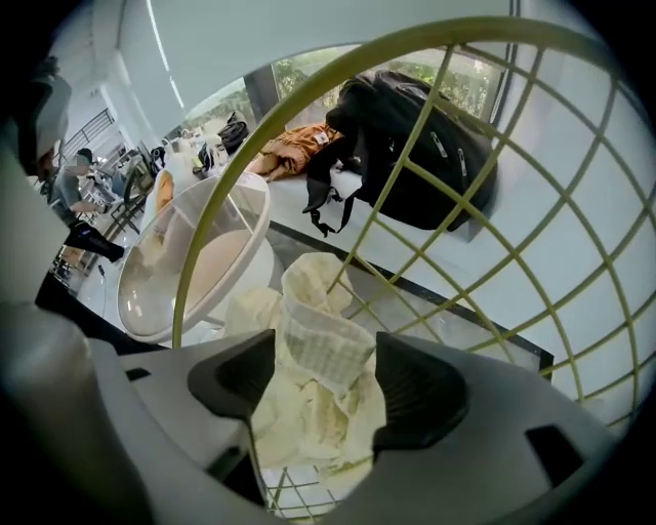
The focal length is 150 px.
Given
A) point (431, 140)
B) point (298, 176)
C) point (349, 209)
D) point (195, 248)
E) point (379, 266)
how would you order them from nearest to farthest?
1. point (195, 248)
2. point (431, 140)
3. point (349, 209)
4. point (298, 176)
5. point (379, 266)

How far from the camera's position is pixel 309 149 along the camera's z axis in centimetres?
43.6

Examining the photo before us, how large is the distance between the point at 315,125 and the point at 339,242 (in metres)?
0.454

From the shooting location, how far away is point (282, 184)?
1.692 ft

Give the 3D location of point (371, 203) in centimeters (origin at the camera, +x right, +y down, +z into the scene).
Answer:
(11.3, -13.6, 37.2)

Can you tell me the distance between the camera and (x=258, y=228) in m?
0.301

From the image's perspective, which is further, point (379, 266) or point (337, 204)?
point (379, 266)

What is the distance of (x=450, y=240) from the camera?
333 millimetres

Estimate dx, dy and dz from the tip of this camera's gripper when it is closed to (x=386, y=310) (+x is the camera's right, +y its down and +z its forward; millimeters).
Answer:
(269, 174, 527)

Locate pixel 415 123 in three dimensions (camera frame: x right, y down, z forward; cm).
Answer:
(13.8, -20.7, 17.7)

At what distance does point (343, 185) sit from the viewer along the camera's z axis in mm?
452

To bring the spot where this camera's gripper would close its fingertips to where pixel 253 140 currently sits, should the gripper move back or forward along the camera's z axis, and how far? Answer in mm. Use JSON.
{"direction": "back", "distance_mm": 20}

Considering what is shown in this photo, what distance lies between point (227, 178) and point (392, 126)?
251mm

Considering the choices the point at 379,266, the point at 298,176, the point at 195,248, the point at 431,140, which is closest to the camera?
the point at 195,248

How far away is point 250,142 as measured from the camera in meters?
0.087

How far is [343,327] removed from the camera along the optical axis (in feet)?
0.304

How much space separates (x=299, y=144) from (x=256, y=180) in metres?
0.182

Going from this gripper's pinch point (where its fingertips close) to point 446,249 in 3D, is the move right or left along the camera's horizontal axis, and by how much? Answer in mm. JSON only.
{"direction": "right", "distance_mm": 328}

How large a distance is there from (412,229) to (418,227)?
3.3 centimetres

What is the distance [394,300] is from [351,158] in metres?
0.612

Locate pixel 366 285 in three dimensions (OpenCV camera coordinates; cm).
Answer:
(18.0, 12.5, 68.7)

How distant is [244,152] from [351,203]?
336 millimetres

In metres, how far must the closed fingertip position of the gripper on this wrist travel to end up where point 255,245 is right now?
0.239

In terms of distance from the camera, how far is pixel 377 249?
0.547 meters

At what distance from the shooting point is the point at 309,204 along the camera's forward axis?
45.0 cm

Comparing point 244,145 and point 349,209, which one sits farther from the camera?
point 349,209

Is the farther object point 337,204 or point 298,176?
point 298,176
